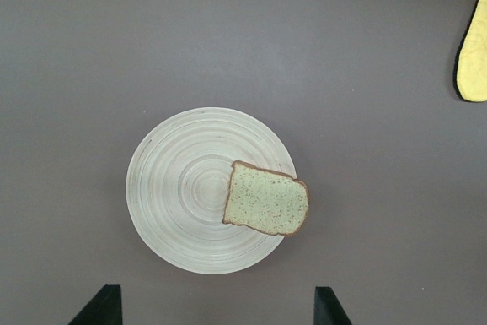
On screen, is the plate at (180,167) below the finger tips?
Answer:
no
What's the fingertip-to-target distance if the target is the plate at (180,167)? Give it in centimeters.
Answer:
43.8cm
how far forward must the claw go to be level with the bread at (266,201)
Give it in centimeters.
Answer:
39.8cm
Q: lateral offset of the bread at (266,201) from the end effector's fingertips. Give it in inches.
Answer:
right: 2.2in
